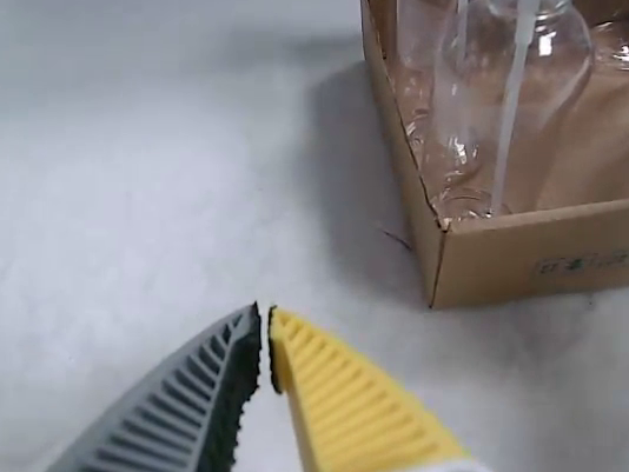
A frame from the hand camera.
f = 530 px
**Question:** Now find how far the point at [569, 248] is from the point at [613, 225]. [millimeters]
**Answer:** 15 mm

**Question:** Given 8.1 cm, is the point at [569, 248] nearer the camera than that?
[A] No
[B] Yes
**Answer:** A

